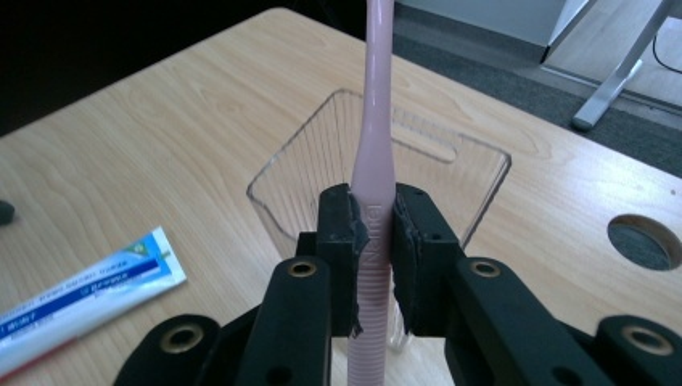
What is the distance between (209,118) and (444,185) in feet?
0.94

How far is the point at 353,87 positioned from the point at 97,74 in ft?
2.31

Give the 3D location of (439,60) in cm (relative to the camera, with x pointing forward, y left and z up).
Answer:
(146.5, -41.8, 55.6)

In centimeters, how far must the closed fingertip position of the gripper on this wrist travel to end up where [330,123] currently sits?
11.9

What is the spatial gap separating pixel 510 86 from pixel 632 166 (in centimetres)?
115.1

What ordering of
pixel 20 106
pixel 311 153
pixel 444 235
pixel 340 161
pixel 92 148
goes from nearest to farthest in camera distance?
pixel 444 235 → pixel 311 153 → pixel 340 161 → pixel 92 148 → pixel 20 106

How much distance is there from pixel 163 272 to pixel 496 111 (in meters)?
0.35

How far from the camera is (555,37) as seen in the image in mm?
1374

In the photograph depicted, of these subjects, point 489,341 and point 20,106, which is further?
point 20,106

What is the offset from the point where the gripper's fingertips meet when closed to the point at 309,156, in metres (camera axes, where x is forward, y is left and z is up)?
(0.106, 0.028, 0.029)

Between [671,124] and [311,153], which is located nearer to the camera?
[311,153]

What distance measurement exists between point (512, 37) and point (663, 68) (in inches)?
22.17

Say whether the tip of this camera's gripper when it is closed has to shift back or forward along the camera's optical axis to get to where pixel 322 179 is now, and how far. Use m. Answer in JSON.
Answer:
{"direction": "forward", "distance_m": 0.129}

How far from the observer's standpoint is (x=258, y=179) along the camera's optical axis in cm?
18.9

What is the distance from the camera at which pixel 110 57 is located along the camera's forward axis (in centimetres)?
80.3

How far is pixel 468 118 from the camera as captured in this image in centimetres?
36.3

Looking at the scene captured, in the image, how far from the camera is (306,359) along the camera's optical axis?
0.163 feet

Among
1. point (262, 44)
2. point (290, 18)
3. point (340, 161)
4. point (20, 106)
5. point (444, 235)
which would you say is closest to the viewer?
point (444, 235)

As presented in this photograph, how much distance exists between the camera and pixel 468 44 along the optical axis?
151.6 centimetres

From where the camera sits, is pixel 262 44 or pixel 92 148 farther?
pixel 262 44

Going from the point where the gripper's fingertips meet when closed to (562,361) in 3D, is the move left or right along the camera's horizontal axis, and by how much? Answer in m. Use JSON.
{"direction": "right", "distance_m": 0.022}

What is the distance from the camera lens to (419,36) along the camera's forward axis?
62.80 inches

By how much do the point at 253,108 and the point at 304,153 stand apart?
0.697 feet

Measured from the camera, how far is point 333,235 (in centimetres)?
7.6

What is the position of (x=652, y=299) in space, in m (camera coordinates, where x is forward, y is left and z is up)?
(0.239, -0.214, -0.074)

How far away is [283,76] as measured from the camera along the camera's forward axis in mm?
435

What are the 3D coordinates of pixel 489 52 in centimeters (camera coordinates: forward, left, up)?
(146.9, -63.1, 59.3)
